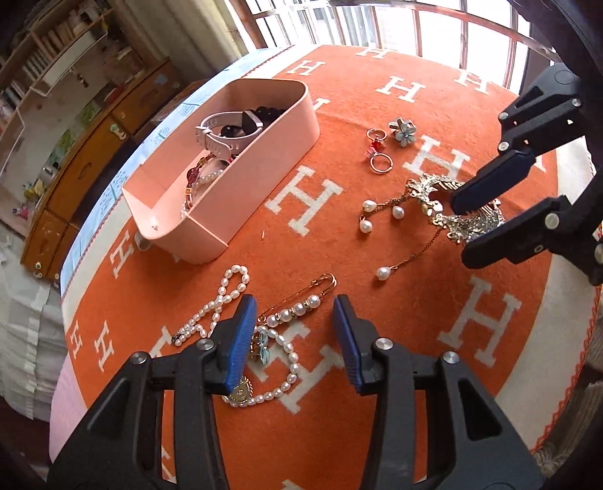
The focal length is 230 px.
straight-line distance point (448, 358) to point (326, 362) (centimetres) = 8
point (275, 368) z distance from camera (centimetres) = 13
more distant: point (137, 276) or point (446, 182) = point (137, 276)
